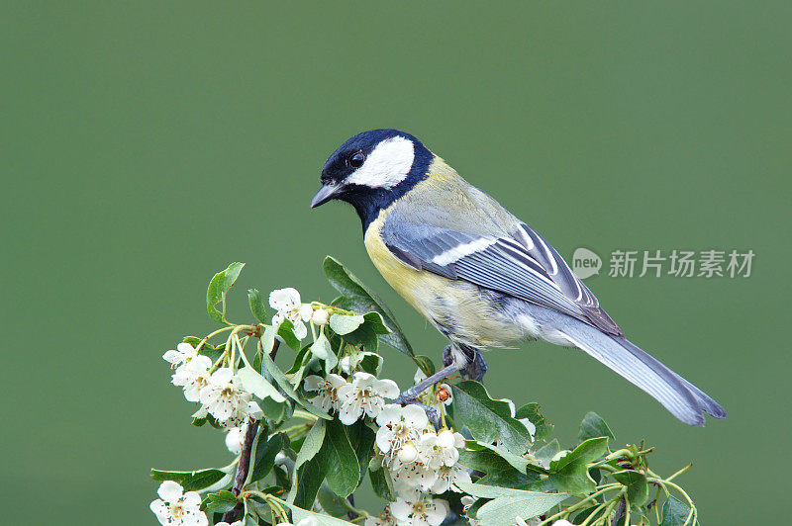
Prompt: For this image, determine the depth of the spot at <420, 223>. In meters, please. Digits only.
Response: 0.353

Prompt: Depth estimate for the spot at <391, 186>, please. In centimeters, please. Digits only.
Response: 36.3

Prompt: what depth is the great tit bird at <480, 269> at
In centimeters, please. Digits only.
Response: 34.1

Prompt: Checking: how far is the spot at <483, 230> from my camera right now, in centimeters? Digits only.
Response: 35.2

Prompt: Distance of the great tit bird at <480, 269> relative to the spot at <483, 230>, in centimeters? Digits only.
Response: 1.6

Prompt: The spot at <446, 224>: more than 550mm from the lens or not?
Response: no

